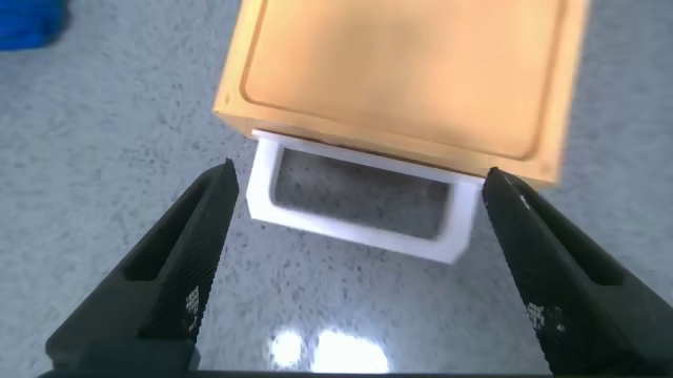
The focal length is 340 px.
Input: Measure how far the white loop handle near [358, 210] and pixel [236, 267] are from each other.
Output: My estimate is 0.104 meters.
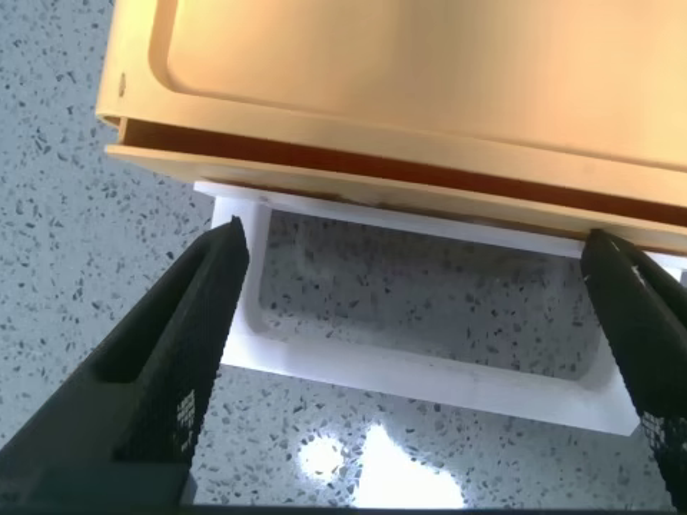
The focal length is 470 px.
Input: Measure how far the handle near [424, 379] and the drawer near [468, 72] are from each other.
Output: My estimate is 0.093 meters.
